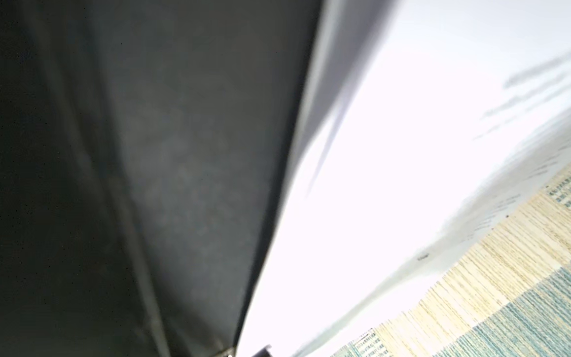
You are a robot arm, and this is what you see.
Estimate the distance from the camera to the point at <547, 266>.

about 67.7 cm

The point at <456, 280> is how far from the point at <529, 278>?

about 11.3 cm

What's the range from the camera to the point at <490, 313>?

about 70.5 cm

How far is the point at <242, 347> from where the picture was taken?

about 11.9 cm

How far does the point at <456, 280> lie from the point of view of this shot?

about 74.4 cm

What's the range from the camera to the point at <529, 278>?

about 68.6 cm

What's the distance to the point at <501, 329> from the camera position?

about 69.3 cm

